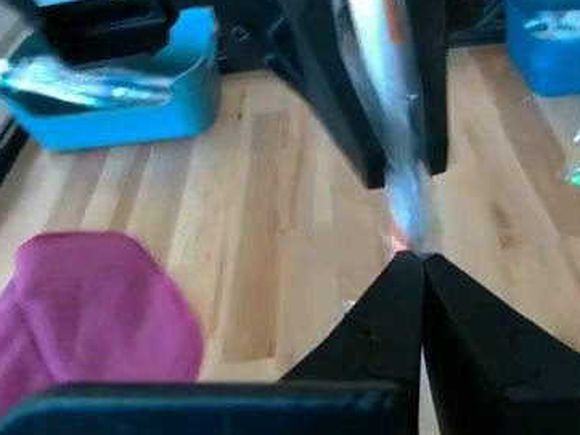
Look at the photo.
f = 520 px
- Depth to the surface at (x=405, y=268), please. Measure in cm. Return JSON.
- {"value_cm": 9.5}
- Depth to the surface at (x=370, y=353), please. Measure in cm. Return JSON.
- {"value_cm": 6.5}
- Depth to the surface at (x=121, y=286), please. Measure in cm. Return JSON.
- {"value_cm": 42.3}
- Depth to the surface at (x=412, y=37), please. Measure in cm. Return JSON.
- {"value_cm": 10.1}
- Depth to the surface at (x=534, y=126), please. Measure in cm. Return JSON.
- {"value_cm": 47.7}
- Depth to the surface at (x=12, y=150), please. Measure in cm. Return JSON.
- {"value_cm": 57.2}
